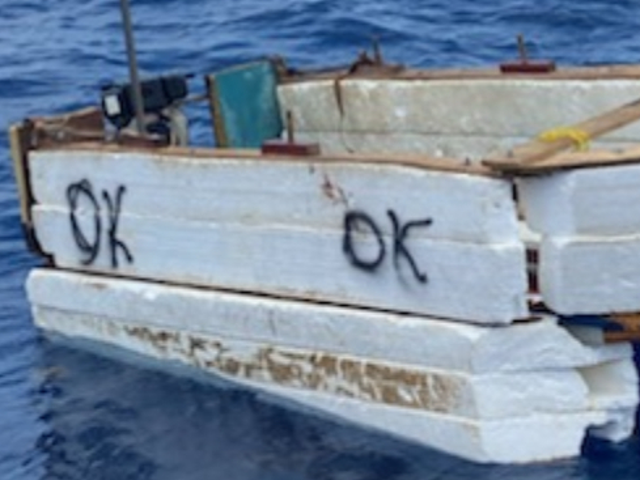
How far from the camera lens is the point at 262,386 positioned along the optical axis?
8.40 meters

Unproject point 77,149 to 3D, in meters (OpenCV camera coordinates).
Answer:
(-1.59, -0.60, 8.95)

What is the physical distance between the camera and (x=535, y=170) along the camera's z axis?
22.8 feet

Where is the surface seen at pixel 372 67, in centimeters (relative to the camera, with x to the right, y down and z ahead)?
(41, -136, 1056)

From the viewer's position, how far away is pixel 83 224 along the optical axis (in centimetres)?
906

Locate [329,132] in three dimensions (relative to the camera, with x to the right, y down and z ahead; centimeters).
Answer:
(7, -85, 1063)

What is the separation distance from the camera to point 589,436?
305 inches

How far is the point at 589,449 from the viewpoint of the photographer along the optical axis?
7.68m

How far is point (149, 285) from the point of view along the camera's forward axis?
8773 millimetres

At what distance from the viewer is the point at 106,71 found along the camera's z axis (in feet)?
64.8

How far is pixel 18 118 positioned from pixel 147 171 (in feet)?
30.3

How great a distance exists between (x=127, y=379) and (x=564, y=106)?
11.7ft

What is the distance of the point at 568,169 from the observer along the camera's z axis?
6.92 m

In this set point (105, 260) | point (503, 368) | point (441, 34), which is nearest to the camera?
point (503, 368)

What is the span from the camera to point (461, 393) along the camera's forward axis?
7428mm

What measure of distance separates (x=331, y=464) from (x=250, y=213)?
156 cm

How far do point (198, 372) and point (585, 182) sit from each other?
3.03 m

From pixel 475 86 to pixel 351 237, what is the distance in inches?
103

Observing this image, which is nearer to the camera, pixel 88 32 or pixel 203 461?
pixel 203 461

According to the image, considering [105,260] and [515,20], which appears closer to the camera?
[105,260]

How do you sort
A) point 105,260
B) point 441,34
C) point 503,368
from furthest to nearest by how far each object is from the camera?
point 441,34 > point 105,260 > point 503,368

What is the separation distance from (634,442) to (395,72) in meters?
3.78
